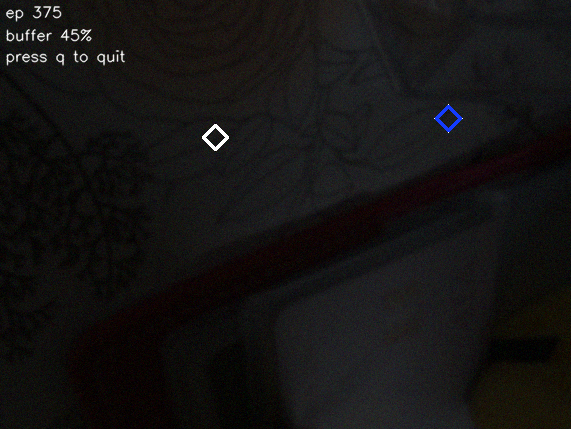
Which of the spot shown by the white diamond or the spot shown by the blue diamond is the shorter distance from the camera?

In the comparison between the spot shown by the white diamond and the spot shown by the blue diamond, the closer to the camera is the spot shown by the white diamond.

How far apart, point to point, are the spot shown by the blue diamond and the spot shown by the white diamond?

Measured in 3D, the distance from the spot shown by the blue diamond to the spot shown by the white diamond is 5.0 centimetres.

